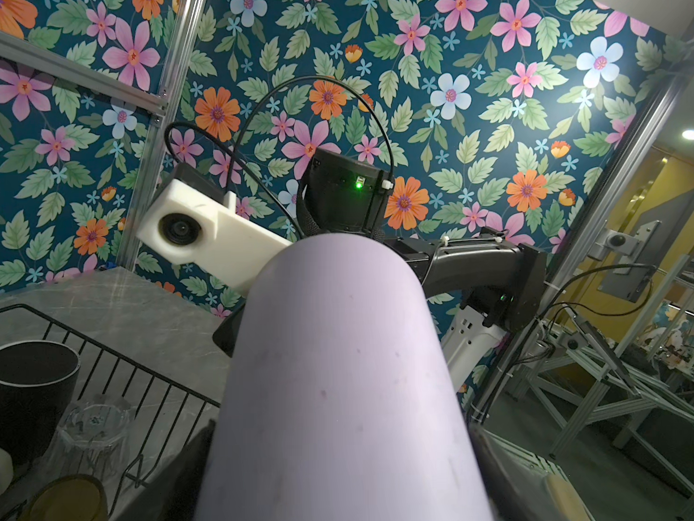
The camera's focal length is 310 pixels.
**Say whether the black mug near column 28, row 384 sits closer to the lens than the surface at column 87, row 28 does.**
Yes

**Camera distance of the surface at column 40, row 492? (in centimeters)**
24.4 centimeters

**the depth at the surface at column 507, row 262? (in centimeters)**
41.6 centimeters

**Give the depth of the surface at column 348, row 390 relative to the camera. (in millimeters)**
71 millimeters

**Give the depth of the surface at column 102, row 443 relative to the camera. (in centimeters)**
31.0 centimeters

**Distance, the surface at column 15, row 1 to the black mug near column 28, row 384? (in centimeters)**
51.2 centimeters

